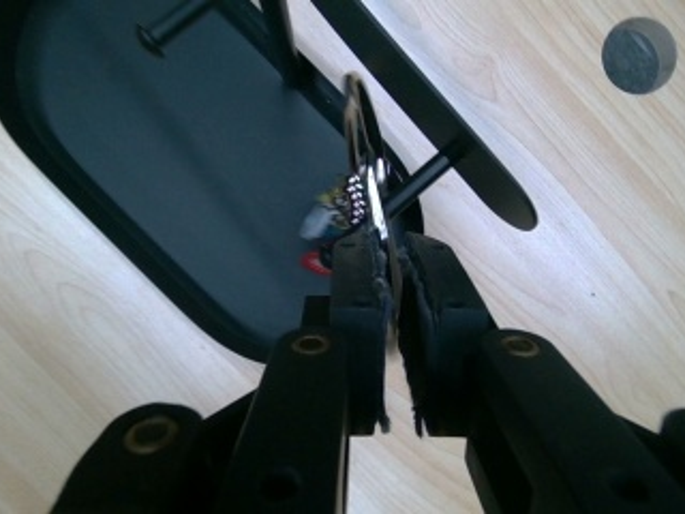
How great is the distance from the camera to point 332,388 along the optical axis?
62 millimetres

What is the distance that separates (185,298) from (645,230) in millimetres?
310

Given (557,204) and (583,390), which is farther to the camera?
(557,204)

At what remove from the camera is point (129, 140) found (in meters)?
0.30

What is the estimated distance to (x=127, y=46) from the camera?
298mm

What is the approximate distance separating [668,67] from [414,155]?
0.592 ft

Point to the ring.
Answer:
(362, 138)

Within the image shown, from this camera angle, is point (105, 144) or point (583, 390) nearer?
point (583, 390)

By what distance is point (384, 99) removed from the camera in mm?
302

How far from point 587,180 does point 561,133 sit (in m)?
0.04

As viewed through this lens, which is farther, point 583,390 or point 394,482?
point 394,482

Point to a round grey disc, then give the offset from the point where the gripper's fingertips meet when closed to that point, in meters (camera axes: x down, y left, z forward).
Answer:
(638, 54), offset (-0.141, -0.187, 0.191)

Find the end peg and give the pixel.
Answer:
[422, 178]

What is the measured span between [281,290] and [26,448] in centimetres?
20.0

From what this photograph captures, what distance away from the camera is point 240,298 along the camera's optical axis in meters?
0.31

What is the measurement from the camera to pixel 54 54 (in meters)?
0.30

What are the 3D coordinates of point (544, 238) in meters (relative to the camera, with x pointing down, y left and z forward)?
(-0.012, -0.135, 0.307)

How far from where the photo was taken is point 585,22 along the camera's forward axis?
11.89 inches

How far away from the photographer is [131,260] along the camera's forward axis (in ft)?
1.00

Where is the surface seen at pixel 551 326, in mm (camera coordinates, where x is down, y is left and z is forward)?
(47, -140, 309)
